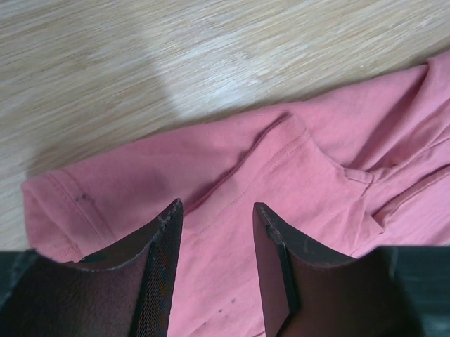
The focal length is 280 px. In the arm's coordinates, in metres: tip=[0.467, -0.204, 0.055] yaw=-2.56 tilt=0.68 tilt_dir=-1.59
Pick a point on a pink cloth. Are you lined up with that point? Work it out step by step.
Pink cloth: at (349, 163)
Going straight down, the gripper lands at: (204, 189)
Error right in the picture ≈ 0.120 m
Error up in the picture ≈ 0.001 m
Picture right, in the arm's axes = (cos(yaw), sin(yaw)) = (cos(-2.56), sin(-2.56)) = (-0.836, -0.549)
Picture up, in the arm's axes = (-sin(yaw), cos(yaw)) = (0.549, -0.836)
Move = error right × picture right + error up × picture up = 0.120 × (-0.836, -0.549) + 0.001 × (0.549, -0.836) = (-0.100, -0.067) m
New position = tip + move = (0.467, -0.204) + (-0.100, -0.067) = (0.367, -0.271) m
Distance to move = √((-0.100)² + (-0.067)²) = 0.120 m
Lined up (within 0.02 m)? 0.120 ≥ 0.02, so no
